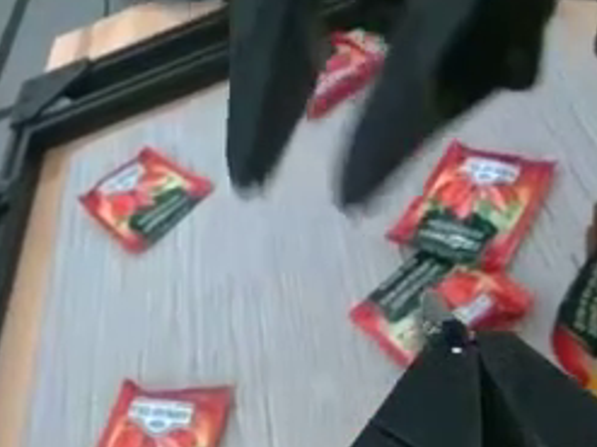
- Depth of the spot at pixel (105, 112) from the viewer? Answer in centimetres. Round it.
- Relative to the camera, the spot at pixel (105, 112) sits at a depth of 60 centimetres.
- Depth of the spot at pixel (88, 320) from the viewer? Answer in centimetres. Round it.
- Relative to the camera, the spot at pixel (88, 320) sits at a depth of 47 centimetres.
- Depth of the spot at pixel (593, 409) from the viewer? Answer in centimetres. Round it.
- Relative to the camera, the spot at pixel (593, 409) sits at a depth of 8 centimetres.
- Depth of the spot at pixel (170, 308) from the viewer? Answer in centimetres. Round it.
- Relative to the camera, the spot at pixel (170, 308) sits at a depth of 45 centimetres.
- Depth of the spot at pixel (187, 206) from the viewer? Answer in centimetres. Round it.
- Relative to the camera, the spot at pixel (187, 206) sits at a depth of 50 centimetres.
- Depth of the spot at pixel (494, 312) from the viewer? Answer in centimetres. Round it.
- Relative to the camera, the spot at pixel (494, 312) sits at a depth of 34 centimetres.
